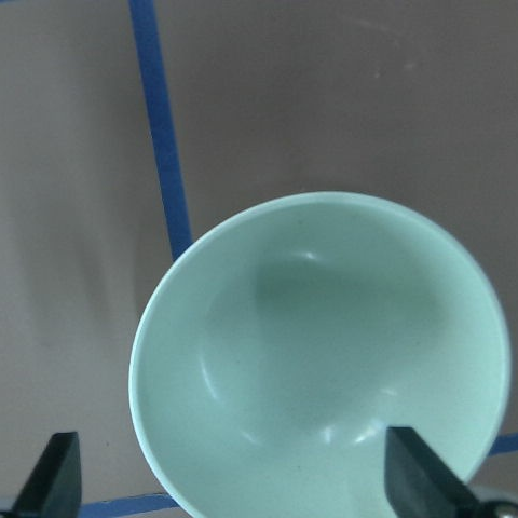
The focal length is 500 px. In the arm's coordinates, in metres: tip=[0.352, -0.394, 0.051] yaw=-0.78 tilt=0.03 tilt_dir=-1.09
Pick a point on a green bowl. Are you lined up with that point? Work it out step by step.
Green bowl: at (328, 318)
Spot straight below the gripper: (217, 377)
Error right in the picture ≈ 0.049 m
Error up in the picture ≈ 0.024 m
Picture right, in the arm's axes = (cos(yaw), sin(yaw)) = (cos(-0.78), sin(-0.78)) = (0.711, -0.703)
Picture up, in the arm's axes = (-sin(yaw), cos(yaw)) = (0.703, 0.711)
Move = error right * picture right + error up * picture up = 0.049 * (0.711, -0.703) + 0.024 * (0.703, 0.711) = (0.052, -0.017) m
New position = tip + move = (0.352, -0.394) + (0.052, -0.017) = (0.404, -0.411) m
Length of the move = sqrt(0.052^2 + (-0.017)^2) = 0.055 m
Lined up (within 0.02 m)? 0.055 >= 0.02, so no
